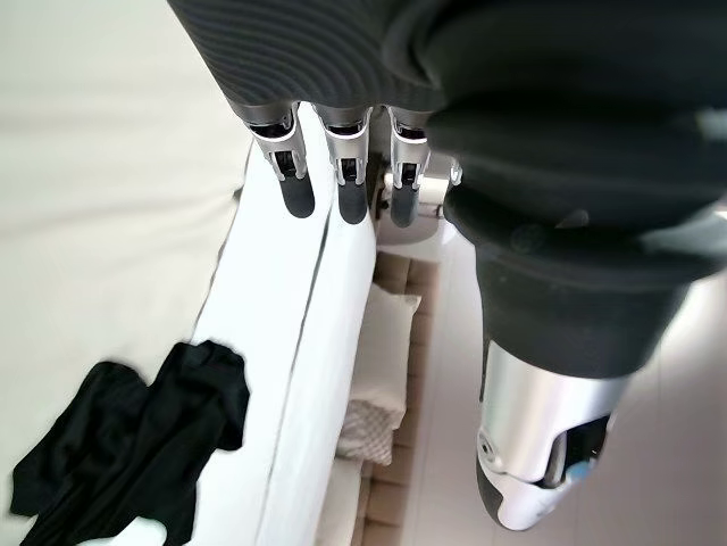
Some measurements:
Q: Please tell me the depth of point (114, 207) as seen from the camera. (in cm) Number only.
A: 35.9
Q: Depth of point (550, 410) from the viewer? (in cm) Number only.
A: 7.7
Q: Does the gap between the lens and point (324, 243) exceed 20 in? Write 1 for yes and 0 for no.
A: 1
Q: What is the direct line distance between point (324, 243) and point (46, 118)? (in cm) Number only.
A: 68.1
